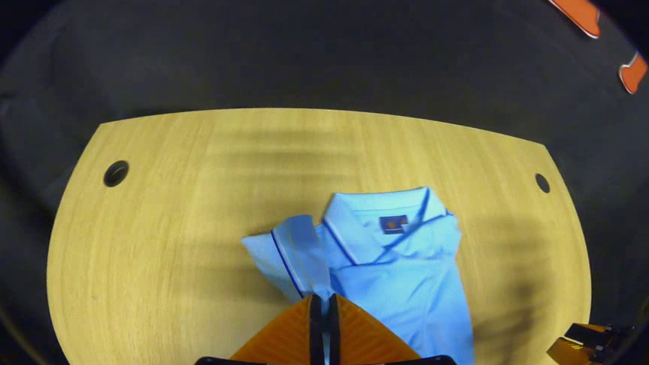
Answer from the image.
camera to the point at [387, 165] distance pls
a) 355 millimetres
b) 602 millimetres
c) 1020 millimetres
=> a) 355 millimetres
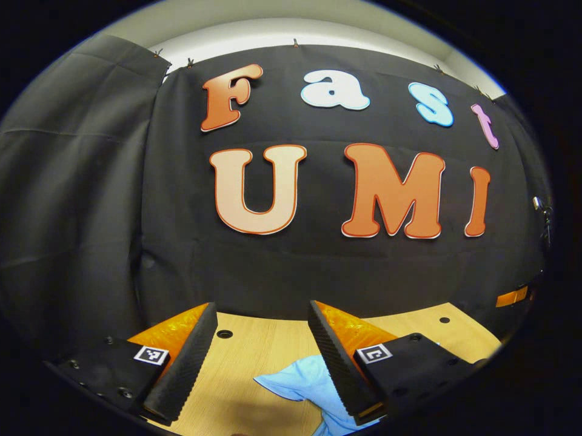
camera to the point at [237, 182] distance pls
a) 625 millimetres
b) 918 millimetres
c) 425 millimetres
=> a) 625 millimetres
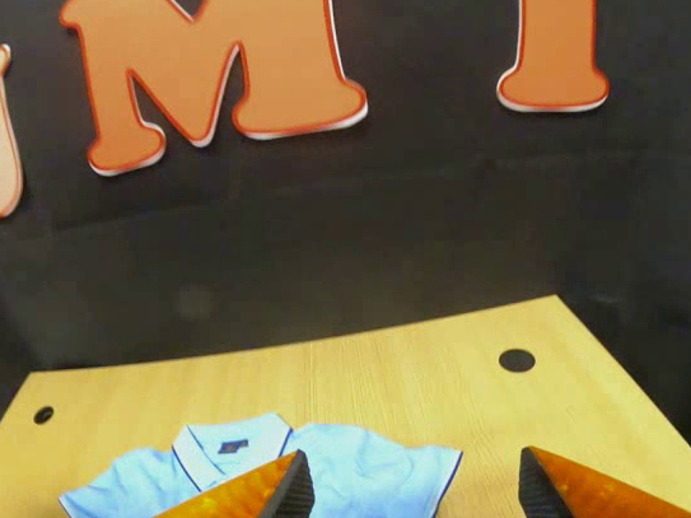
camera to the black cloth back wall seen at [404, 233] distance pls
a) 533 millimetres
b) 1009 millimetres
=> a) 533 millimetres
